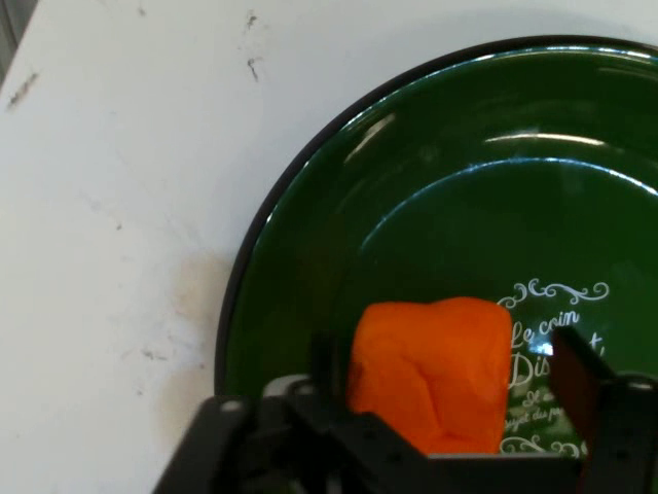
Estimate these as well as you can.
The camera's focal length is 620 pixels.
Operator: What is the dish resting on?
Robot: It is resting on a white surface with some dark marks and smudges.
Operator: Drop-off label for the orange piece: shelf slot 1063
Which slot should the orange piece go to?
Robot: The orange piece should go to shelf slot 1063.
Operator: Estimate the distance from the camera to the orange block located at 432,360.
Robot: Roughly 178 millimetres.
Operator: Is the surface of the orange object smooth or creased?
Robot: The orange object has visible creases on its surface.
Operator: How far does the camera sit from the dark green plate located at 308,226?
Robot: Roughly 223 millimetres.
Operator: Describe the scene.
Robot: A soft-looking orange block sits in a shiny dark green plate with a black rim and white decorative lettering. The plate is on a scuffed white surface. Dark gripper parts show along the bottom of the view.
